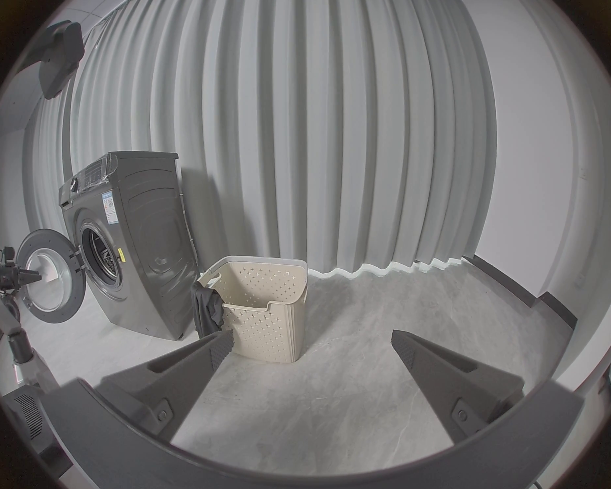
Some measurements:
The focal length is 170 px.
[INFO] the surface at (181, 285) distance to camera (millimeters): 724
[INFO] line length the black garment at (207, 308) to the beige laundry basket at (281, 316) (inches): 9.0
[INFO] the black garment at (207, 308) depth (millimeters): 456
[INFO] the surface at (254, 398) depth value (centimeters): 45.3
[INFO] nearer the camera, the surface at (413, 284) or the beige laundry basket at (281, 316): beige laundry basket at (281, 316)
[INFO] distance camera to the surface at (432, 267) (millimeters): 1209
